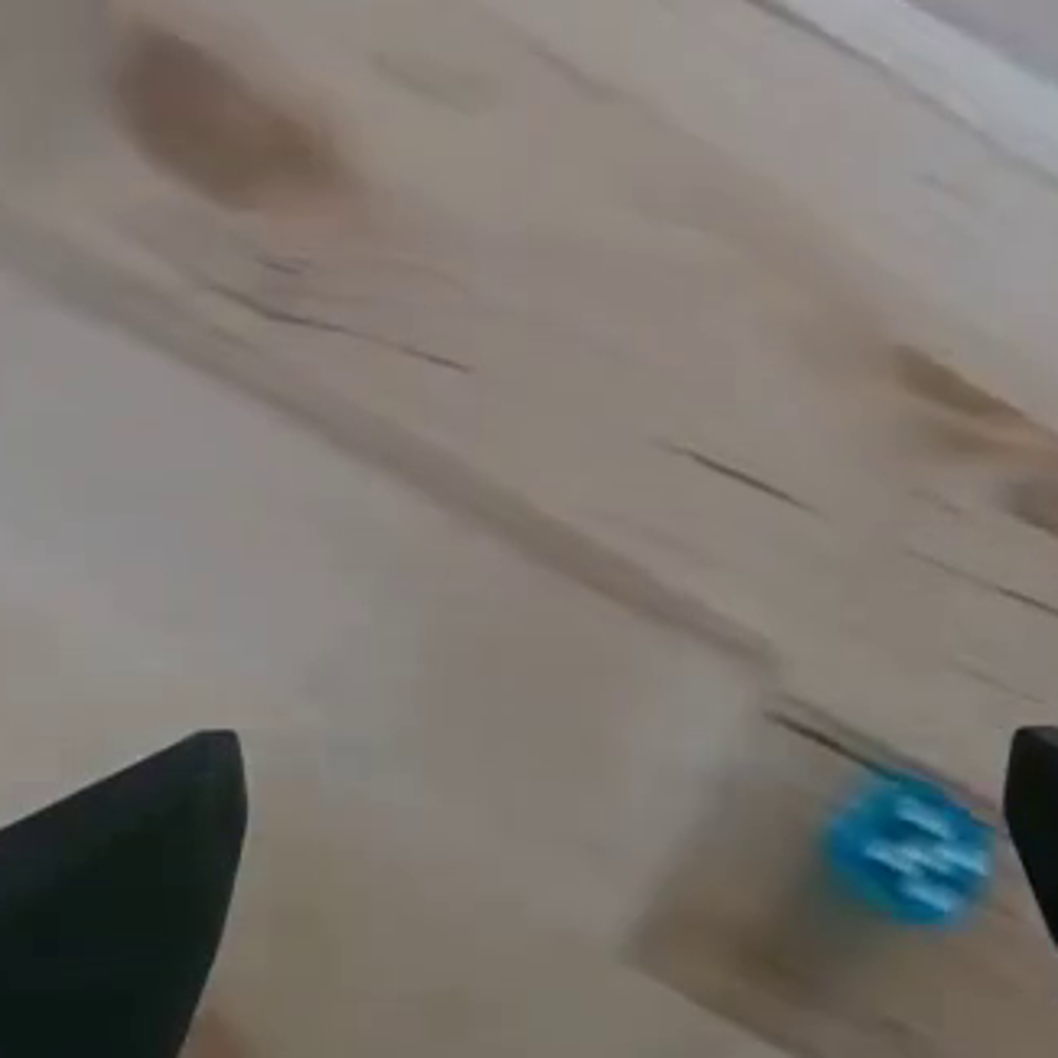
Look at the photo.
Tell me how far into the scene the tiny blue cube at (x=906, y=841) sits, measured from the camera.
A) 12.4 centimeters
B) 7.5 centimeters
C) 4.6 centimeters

A) 12.4 centimeters

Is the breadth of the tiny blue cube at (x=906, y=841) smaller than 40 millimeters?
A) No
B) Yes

B) Yes

